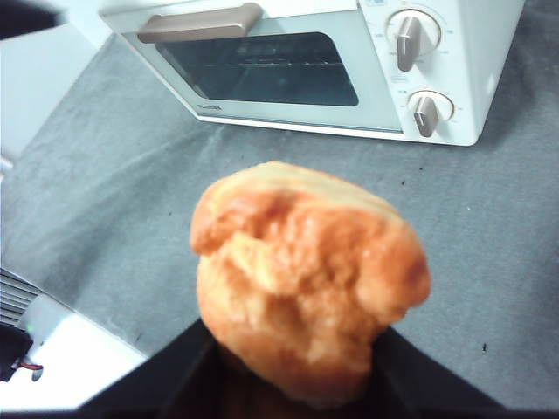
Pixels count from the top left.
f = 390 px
I need to know which of the golden-orange bread and the oven is farther from the camera.
the oven
How wide is the golden-orange bread, for grasping purposes?
4.8 cm
